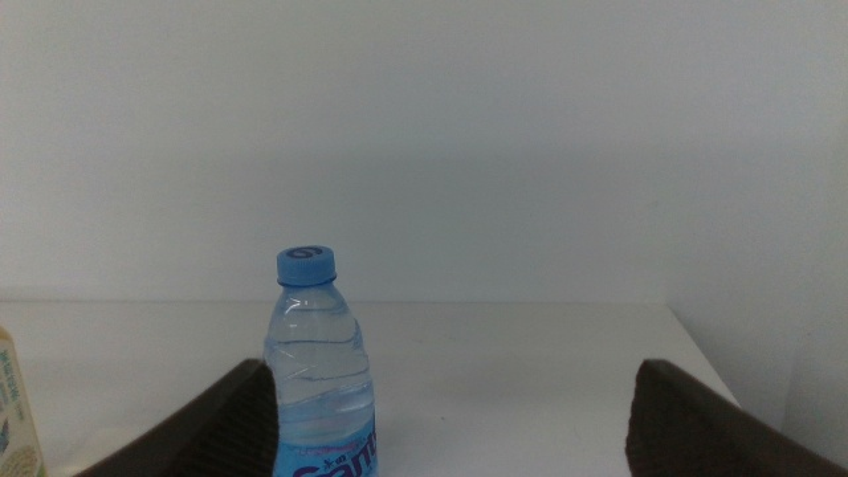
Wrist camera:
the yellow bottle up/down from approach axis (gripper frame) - 0.162 metres down
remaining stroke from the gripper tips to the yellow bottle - 0.178 metres
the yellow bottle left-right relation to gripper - left
